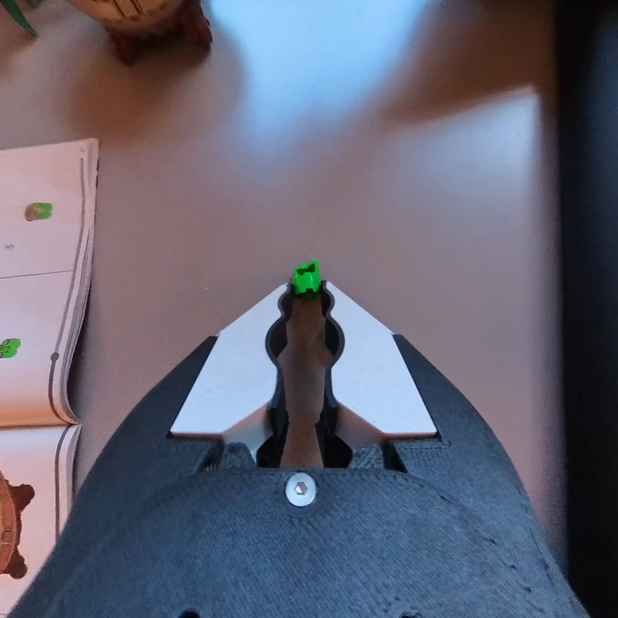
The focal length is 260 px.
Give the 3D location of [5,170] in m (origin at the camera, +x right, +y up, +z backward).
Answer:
(-0.217, 0.099, -0.186)

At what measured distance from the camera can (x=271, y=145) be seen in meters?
0.17

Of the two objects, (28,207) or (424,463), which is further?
(28,207)

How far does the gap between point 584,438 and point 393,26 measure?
10.80 inches

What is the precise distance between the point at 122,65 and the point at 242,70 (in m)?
0.09

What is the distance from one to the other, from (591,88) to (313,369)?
222 millimetres

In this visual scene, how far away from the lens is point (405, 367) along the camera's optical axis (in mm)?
82

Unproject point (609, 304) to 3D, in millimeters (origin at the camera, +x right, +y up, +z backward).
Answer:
(147, 2, -127)

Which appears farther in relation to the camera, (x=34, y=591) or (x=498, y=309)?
(x=498, y=309)

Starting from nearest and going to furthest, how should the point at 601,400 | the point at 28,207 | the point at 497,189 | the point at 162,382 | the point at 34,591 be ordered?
1. the point at 34,591
2. the point at 162,382
3. the point at 601,400
4. the point at 497,189
5. the point at 28,207

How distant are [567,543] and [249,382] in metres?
0.18

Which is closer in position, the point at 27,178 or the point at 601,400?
the point at 601,400

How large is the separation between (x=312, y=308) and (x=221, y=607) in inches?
5.01

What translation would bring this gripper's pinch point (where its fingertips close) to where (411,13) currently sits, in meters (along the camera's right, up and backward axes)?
(0.072, 0.191, -0.027)

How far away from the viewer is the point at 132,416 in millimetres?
68

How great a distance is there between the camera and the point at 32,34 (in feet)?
0.66

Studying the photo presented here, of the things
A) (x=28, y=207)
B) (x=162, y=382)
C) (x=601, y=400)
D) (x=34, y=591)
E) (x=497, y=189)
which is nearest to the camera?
(x=34, y=591)

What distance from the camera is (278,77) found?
0.593 ft

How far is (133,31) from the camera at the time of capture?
163 mm

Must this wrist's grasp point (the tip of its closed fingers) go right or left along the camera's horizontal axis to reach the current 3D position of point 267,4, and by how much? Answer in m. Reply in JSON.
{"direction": "left", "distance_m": 0.030}

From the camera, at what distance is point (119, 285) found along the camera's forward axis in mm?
168

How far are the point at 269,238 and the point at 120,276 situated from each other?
100mm

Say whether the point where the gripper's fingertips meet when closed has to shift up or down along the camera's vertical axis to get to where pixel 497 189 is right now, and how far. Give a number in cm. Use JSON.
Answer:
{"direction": "up", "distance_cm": 5.9}

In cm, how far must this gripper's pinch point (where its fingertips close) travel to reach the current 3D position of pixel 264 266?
3.2

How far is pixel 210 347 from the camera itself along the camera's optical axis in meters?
0.09

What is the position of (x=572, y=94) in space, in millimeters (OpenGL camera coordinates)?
(155, 126, -152)

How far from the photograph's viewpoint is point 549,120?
0.16m
